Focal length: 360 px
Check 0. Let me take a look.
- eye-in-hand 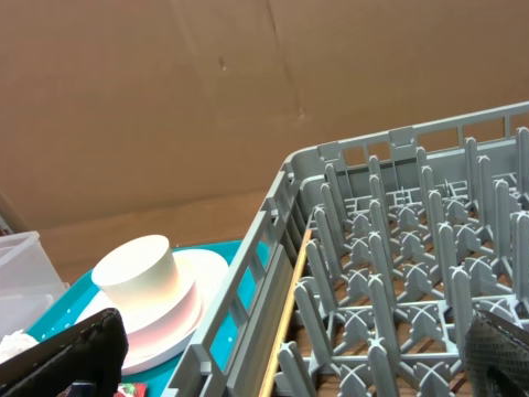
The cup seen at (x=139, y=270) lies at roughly thirty-four centimetres from the camera.
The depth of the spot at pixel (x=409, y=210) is thirty-nine centimetres.
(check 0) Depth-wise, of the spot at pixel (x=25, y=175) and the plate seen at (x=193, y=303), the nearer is the plate seen at (x=193, y=303).
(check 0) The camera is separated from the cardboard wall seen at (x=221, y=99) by sixty-one centimetres.
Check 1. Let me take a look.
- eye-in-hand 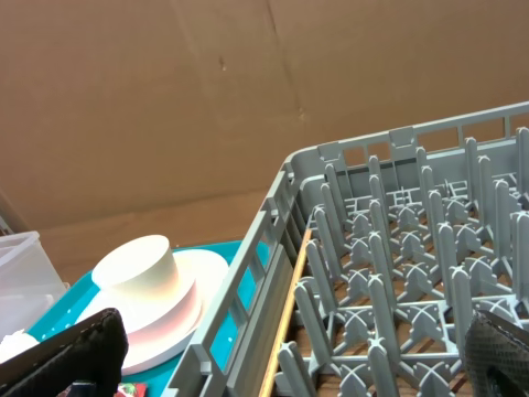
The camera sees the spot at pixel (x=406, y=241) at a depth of thirty-five centimetres.
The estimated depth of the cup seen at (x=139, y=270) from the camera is thirty-four centimetres.
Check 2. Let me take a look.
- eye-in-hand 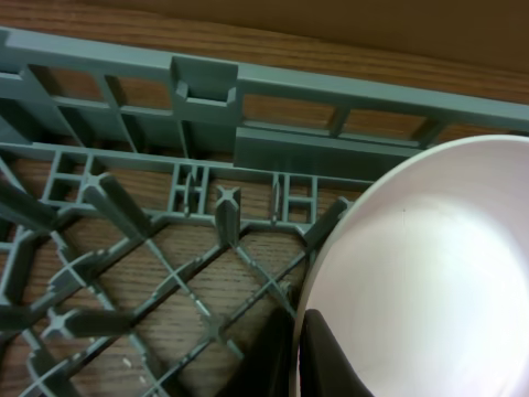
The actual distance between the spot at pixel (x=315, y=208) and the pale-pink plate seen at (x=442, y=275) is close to eleven centimetres.
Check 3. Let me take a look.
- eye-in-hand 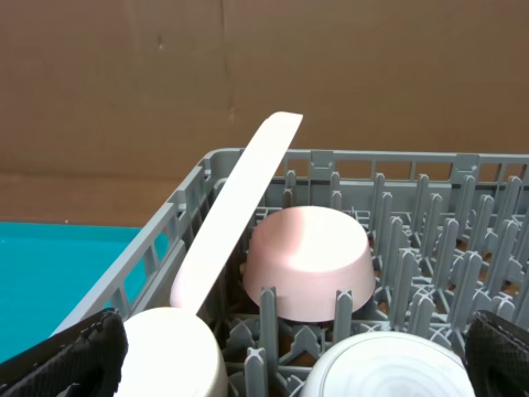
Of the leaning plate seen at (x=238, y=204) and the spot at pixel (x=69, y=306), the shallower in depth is the leaning plate seen at (x=238, y=204).
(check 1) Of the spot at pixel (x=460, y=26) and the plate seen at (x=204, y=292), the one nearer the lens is the plate seen at (x=204, y=292).
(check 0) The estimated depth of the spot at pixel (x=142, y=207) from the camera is seventy-seven centimetres.
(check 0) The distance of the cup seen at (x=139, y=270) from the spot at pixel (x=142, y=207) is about forty-five centimetres.
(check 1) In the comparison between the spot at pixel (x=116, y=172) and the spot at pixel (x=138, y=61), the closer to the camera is the spot at pixel (x=138, y=61).
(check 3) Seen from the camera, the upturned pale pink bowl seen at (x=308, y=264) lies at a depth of twenty-six centimetres.
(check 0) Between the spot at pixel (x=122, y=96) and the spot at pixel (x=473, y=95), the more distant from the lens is the spot at pixel (x=122, y=96).
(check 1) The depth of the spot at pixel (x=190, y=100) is sixty-three centimetres.
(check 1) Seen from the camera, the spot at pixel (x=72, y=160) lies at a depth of seventy-seven centimetres.
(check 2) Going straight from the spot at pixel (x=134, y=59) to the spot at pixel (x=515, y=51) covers thirty-one centimetres.
